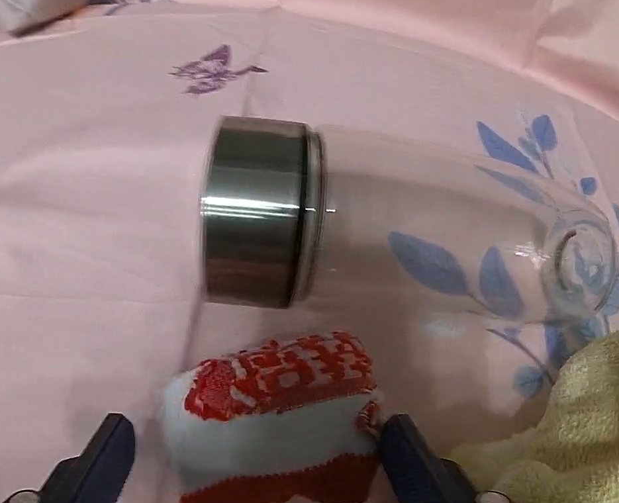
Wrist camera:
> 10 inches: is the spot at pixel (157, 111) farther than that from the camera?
no
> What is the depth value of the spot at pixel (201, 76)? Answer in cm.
I'd estimate 22 centimeters.
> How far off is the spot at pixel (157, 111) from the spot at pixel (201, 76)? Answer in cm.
About 4 centimeters apart.
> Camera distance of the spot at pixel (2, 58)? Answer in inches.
Its depth is about 9 inches.
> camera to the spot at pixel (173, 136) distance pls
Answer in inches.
Depth: 8 inches.
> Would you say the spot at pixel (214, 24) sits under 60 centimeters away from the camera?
yes
